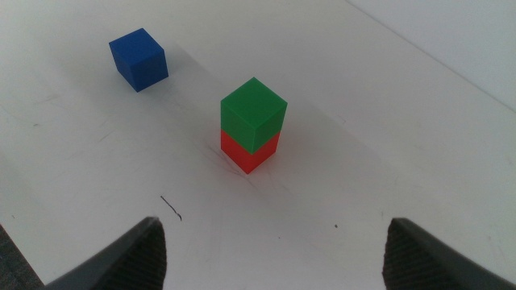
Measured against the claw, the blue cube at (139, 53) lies left.
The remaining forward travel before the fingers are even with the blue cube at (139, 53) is thirty-seven centimetres.
